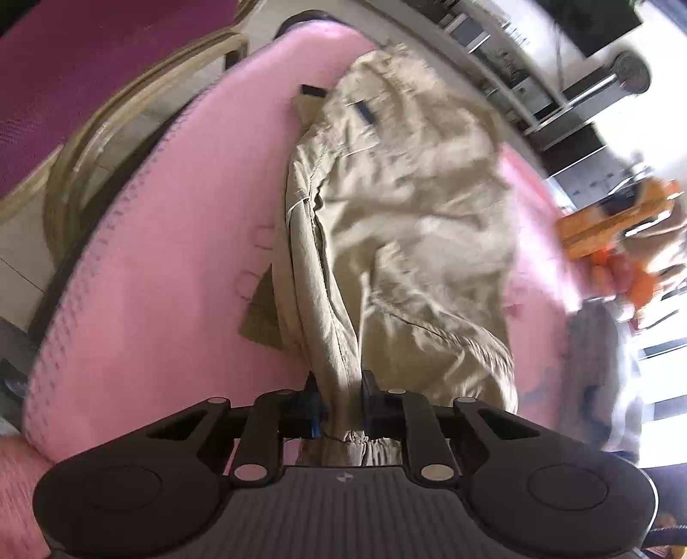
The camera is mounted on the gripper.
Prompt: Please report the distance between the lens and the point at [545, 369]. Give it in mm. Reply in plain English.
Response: The depth of the point at [545, 369] is 340mm.

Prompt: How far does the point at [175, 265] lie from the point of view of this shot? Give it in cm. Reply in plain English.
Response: In camera coordinates, the point at [175, 265] has a depth of 16.3cm.

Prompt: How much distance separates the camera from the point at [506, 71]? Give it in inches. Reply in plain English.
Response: The range from the camera to the point at [506, 71] is 62.4in.

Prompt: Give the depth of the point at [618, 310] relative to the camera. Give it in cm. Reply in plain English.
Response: The distance between the lens and the point at [618, 310] is 35.6cm.

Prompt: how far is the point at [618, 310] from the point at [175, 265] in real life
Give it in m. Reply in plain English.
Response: Taking depth into account, the point at [175, 265] and the point at [618, 310] are 0.546m apart.

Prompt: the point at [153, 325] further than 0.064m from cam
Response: yes

